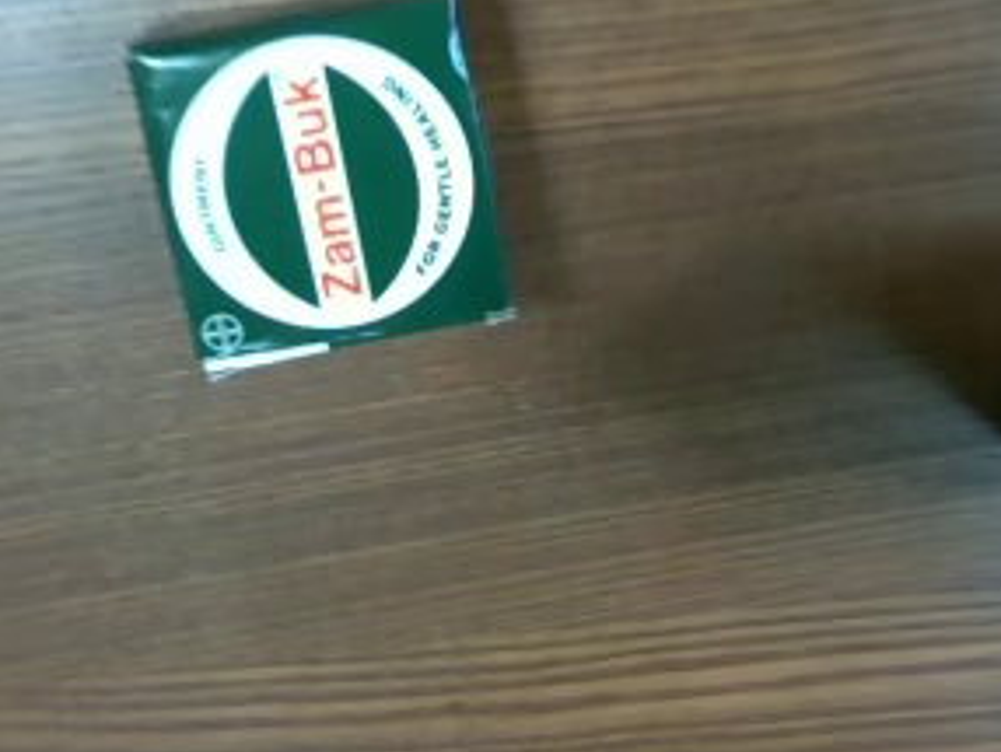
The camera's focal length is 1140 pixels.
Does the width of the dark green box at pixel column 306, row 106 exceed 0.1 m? Nope.
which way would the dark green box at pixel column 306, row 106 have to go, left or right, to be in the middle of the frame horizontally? right
